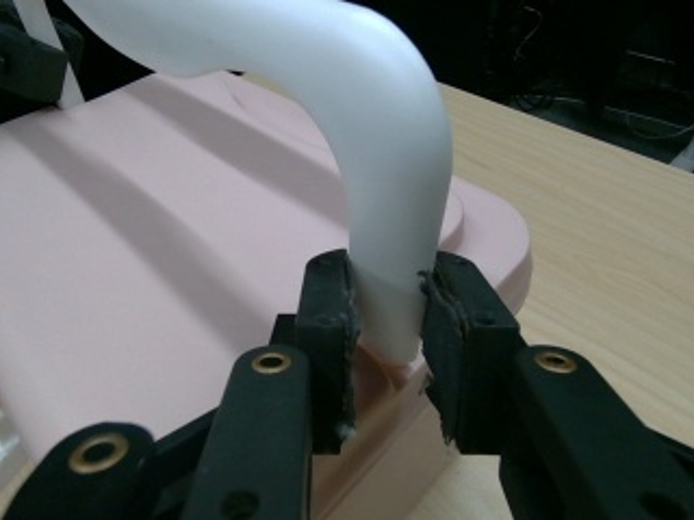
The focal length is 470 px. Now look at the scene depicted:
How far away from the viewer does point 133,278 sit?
0.423 ft

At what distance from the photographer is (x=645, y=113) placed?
173.1 cm

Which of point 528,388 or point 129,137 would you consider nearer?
point 528,388

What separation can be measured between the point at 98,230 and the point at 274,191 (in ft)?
0.19

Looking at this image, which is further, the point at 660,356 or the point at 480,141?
the point at 480,141

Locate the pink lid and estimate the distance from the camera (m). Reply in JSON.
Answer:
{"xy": [107, 217], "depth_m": 0.160}

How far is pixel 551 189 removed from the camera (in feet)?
1.33

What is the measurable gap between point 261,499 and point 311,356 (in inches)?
1.11

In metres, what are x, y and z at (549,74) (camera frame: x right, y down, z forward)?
(0.829, -0.759, 1.918)

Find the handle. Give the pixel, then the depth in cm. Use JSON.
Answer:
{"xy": [376, 131], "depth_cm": 7.7}

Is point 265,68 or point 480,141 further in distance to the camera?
point 480,141

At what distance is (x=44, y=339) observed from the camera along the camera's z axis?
106 mm

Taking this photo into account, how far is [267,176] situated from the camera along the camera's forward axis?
0.17m

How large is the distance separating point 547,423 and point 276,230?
10.6 cm

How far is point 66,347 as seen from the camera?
103 millimetres

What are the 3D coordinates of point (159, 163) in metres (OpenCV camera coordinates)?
(-0.073, -0.038, 0.183)

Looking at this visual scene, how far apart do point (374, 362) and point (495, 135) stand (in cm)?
42.1

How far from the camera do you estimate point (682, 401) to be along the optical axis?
264mm

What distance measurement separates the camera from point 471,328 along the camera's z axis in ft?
0.24
